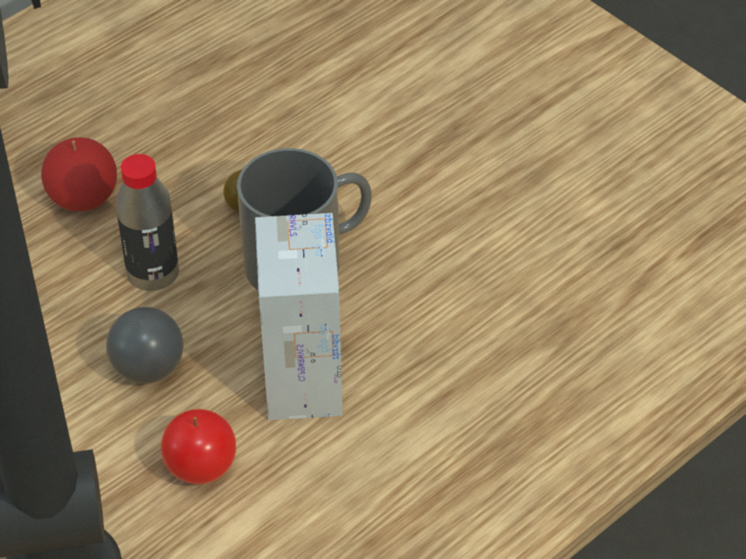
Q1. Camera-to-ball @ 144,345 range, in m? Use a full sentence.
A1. From the lens, the ball @ 144,345 is about 1.58 m away.

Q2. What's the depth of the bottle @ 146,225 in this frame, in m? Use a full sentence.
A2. The distance between the lens and the bottle @ 146,225 is 1.63 m.

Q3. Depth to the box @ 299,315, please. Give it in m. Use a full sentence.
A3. The scene depth at the box @ 299,315 is 1.50 m.

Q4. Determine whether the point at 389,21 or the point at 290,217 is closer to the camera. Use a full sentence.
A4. Comparing how far the point at 389,21 and the point at 290,217 are from the camera, the nearer is the point at 290,217.

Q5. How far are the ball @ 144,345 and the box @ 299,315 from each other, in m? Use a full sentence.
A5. The 3D distance between the ball @ 144,345 and the box @ 299,315 comes to 0.16 m.

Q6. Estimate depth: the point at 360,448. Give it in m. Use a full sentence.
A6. Looking through the camera, the point at 360,448 is about 1.58 m away.

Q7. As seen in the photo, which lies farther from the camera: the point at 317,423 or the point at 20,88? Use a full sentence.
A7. Of the point at 317,423 and the point at 20,88, the camera is farther from the point at 20,88.

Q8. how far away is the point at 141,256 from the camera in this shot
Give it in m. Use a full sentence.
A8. The range from the camera to the point at 141,256 is 1.66 m.

